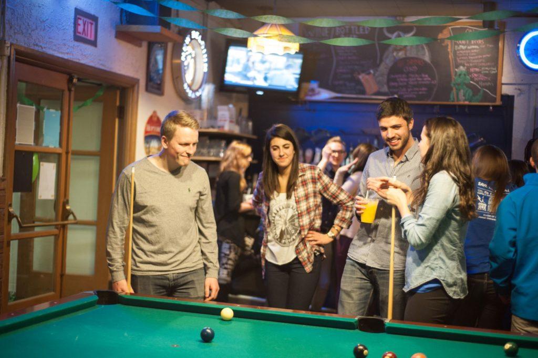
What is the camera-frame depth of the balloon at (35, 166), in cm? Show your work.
Edge pixels: (35, 153), (34, 181)
Actual span across the line of sight: about 22.6 cm
Apparent span = sqrt((35 - 34)^2 + (181 - 153)^2) = 28 px
Focal length: about 550 px
Distance from the camera = focal length * actual span / apparent span = 550 * 22.6 / 28 = 443.9 cm
